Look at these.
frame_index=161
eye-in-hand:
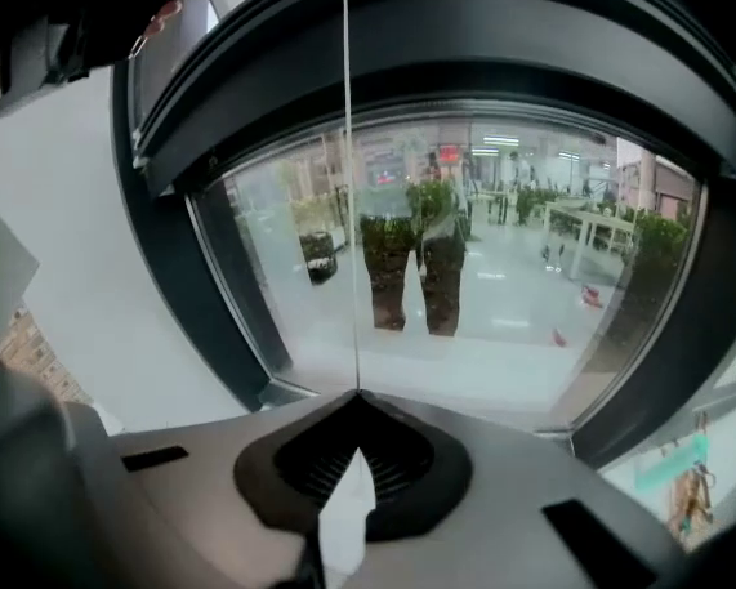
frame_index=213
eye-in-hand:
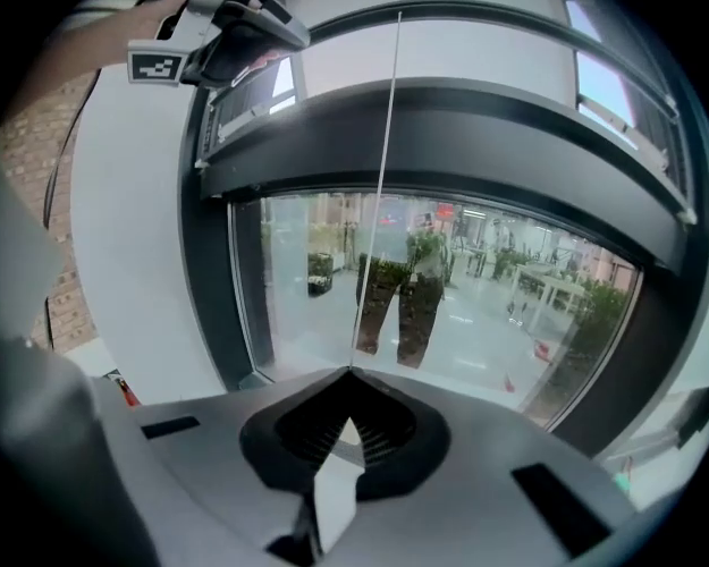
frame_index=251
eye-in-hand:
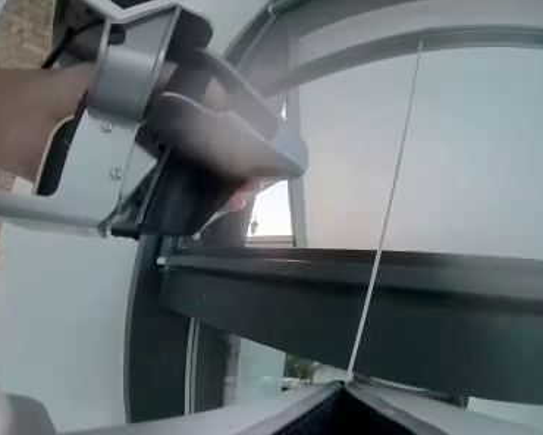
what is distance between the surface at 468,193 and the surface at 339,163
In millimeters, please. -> around 323 mm
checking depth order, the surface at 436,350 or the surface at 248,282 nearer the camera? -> the surface at 436,350
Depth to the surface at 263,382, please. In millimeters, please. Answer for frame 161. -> around 536 mm
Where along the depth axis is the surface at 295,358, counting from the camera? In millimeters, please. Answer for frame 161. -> around 602 mm
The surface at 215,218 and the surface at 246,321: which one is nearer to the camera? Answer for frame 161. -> the surface at 215,218
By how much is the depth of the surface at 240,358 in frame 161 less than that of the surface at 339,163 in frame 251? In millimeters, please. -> 104 mm
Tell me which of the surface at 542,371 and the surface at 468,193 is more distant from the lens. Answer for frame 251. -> the surface at 468,193
